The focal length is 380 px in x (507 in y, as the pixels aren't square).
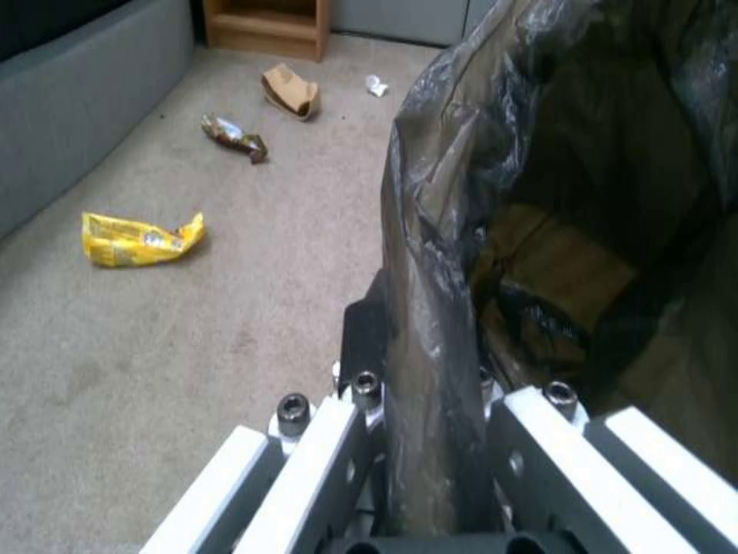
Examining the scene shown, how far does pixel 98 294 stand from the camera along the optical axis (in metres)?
0.550

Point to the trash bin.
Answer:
[439,254]

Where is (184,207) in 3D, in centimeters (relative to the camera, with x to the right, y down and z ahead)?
(-36.6, -11.0, 74.7)

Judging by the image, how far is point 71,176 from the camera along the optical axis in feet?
2.426

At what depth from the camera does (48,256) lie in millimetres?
588

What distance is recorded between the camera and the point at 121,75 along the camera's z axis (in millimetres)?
849

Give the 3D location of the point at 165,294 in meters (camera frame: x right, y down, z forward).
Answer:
(-0.306, 0.014, 0.568)

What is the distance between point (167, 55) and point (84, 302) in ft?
2.321

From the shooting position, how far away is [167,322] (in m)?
0.538

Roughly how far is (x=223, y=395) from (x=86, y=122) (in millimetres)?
595

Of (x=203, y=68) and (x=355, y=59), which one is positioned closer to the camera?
(x=203, y=68)

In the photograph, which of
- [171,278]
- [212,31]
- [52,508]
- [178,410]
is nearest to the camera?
[52,508]

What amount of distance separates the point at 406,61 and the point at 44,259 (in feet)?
3.996

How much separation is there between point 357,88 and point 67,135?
2.565ft

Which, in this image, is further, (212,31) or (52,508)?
(212,31)

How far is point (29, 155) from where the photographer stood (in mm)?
649

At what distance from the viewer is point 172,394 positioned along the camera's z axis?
18.48 inches

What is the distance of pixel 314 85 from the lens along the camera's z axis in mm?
1056
